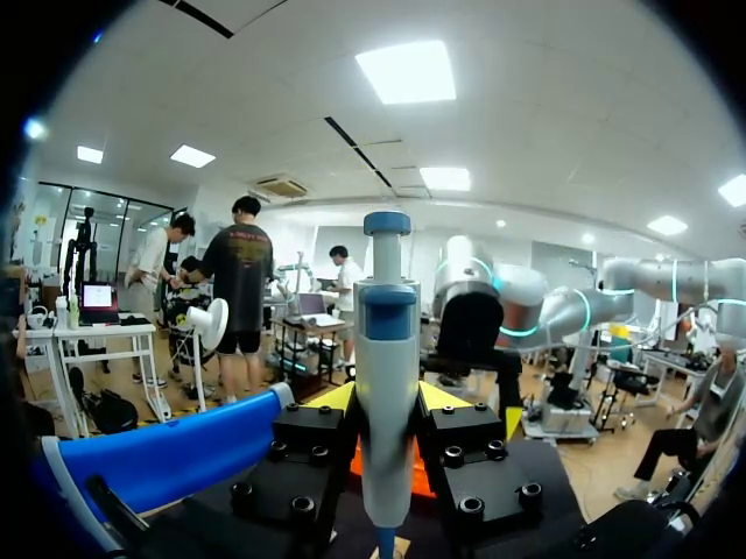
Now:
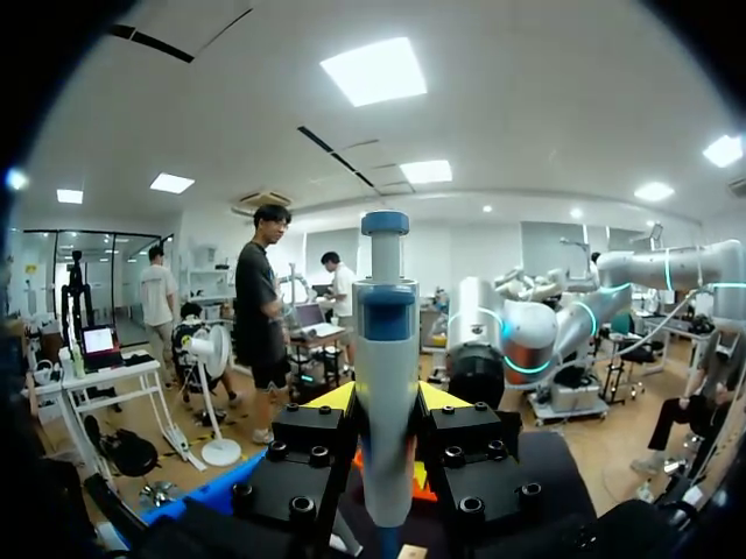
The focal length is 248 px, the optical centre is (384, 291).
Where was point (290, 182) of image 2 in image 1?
[309, 172]
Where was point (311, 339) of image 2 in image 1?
[310, 327]
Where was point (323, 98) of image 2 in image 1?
[353, 91]
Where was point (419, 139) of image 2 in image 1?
[441, 144]
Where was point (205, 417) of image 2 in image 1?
[193, 391]
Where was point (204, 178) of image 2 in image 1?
[224, 157]
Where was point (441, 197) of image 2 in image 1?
[456, 206]
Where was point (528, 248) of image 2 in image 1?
[537, 268]
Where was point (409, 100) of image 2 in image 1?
[437, 104]
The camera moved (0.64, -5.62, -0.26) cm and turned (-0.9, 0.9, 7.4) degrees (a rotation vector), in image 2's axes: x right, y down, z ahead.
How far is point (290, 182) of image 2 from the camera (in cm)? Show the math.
Match in image 1: (309, 172)
Lens distortion: too large to triangulate
Depth ~ 309.9 cm
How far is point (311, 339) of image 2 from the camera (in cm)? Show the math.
Match in image 1: (310, 327)
Lens distortion: small
Corrected for the turn = (310, 327) rotated by (0.9, -0.9, -7.4) degrees = (311, 333)
Disparity in y = 333 - 339 = -6 px, too small to triangulate
Depth ~ 194.4 cm
